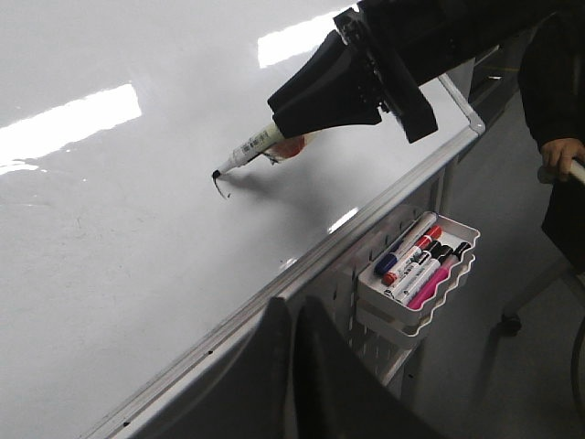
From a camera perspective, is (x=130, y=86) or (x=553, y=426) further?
(x=553, y=426)

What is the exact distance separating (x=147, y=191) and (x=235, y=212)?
67mm

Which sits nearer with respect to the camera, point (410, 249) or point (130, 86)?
point (130, 86)

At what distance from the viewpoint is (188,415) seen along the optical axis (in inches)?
2.56

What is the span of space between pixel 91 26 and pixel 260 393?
349 millimetres

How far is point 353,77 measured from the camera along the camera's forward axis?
295 millimetres

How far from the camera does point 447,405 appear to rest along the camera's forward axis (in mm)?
1232

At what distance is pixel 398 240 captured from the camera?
628mm

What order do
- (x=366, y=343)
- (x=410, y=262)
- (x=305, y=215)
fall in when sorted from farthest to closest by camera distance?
1. (x=366, y=343)
2. (x=410, y=262)
3. (x=305, y=215)

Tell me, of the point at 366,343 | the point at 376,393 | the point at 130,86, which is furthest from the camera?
the point at 366,343

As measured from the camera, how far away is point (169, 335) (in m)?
0.29

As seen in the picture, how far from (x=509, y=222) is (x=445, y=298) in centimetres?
136.9

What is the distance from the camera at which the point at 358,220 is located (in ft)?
1.35

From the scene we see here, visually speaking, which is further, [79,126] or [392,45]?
[79,126]

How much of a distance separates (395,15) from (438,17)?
2.6 cm

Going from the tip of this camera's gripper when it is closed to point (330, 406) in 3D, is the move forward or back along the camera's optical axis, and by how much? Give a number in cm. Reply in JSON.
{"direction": "back", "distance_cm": 4.8}

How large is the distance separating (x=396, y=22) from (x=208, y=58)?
0.18 metres

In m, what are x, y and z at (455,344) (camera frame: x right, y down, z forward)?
(0.492, 0.433, 1.374)

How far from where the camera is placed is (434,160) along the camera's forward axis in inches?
20.30

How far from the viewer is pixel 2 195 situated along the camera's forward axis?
10.59 inches

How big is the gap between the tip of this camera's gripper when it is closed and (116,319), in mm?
196

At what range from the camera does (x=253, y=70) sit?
41.8 cm

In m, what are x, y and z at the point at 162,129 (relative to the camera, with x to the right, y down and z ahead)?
(-0.099, -0.054, 0.343)

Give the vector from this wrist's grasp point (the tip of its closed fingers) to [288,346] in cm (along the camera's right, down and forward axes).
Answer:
(-0.1, -0.4, -2.6)

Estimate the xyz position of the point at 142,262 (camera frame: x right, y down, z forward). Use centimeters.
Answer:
(-9.9, 4.0, 29.6)

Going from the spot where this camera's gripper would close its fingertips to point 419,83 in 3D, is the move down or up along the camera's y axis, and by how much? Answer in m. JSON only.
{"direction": "up", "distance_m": 0.110}

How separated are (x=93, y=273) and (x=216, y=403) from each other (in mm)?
238
